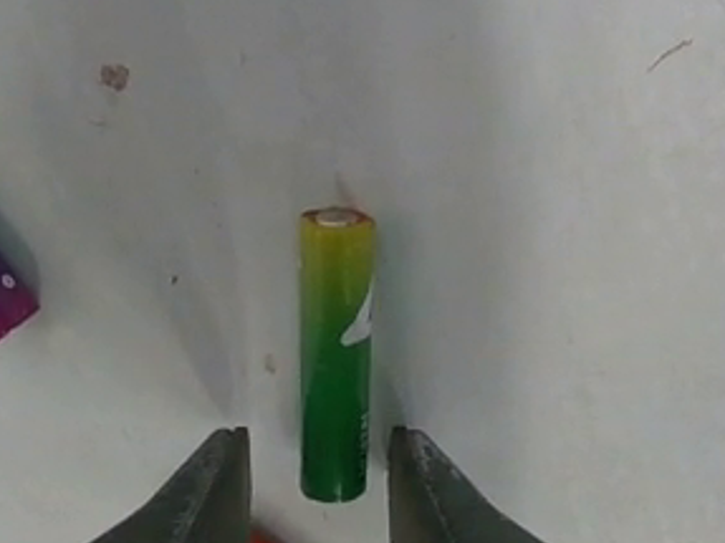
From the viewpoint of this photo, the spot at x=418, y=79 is 0.131 m away.
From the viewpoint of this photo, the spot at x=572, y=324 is 0.138 m away.
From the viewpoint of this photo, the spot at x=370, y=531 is 0.156 m away.
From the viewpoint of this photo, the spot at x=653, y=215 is 0.131 m away.
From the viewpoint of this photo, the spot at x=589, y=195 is 0.131 m away.
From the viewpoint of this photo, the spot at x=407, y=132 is 0.134 m away.
